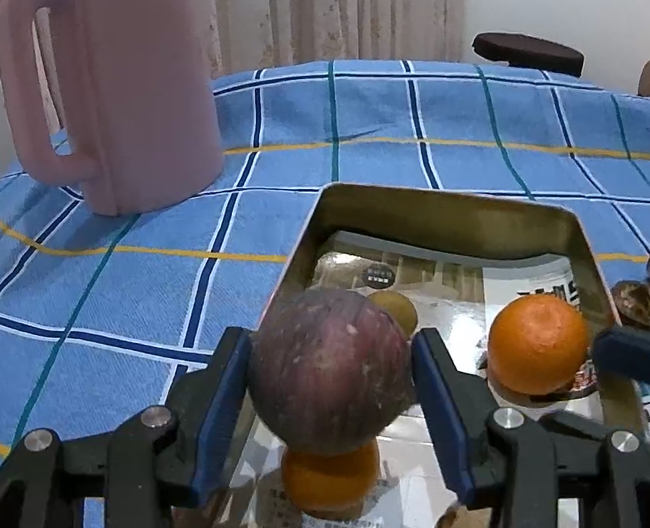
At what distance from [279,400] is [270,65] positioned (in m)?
1.267

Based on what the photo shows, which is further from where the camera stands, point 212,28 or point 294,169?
point 212,28

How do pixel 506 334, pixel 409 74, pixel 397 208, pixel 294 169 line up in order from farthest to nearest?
pixel 409 74, pixel 294 169, pixel 397 208, pixel 506 334

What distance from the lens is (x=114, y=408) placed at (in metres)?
0.170

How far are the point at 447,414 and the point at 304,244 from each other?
13.0cm

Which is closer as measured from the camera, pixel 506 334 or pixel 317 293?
pixel 317 293

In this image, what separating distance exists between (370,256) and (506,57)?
2.018 metres

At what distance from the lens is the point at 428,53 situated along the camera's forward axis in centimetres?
195.9

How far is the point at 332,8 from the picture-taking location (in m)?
1.202

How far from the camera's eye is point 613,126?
341 millimetres

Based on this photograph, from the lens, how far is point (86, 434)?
6.19 inches

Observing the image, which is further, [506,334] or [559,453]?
[506,334]

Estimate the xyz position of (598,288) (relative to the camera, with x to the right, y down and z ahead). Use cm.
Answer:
(12.9, 1.4, 16.4)

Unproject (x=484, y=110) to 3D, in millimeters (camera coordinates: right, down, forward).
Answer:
(157, -149, 363)

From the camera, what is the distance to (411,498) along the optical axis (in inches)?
5.48

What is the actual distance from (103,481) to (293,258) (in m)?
0.132

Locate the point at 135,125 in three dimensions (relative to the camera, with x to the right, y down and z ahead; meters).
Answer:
(-0.139, -0.099, 0.266)

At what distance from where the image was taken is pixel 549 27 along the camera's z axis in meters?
1.947

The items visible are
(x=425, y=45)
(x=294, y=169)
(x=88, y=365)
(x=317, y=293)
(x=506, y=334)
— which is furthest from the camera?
(x=425, y=45)

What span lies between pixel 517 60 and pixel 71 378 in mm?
2180

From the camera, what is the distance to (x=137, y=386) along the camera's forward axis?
180 millimetres

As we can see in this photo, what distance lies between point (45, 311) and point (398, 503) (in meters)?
0.226

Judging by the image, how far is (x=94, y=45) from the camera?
22.0 centimetres
